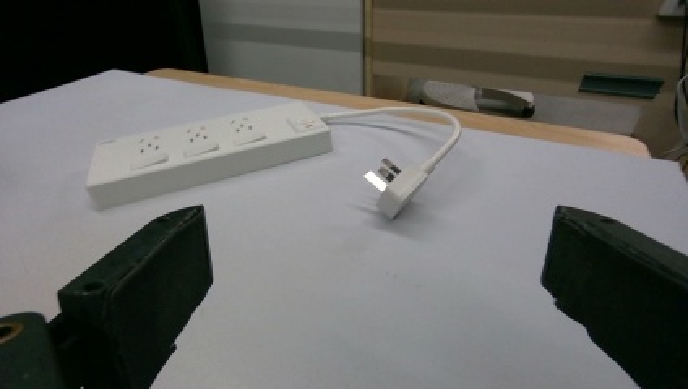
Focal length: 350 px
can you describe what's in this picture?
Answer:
a white power strip with its cord and plug lies on a pale tabletop, with two dark gripper fingers reaching in from the sides.
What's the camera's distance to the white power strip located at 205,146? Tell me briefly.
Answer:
Estimated at 12.6 in.
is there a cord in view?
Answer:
yes, there's a short white cord on the table.
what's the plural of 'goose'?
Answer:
the plural of 'goose' is 'geese'.
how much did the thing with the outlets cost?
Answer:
i can't tell what it cost just from the photo.
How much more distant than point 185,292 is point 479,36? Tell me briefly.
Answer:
I'd say 47.7 in.
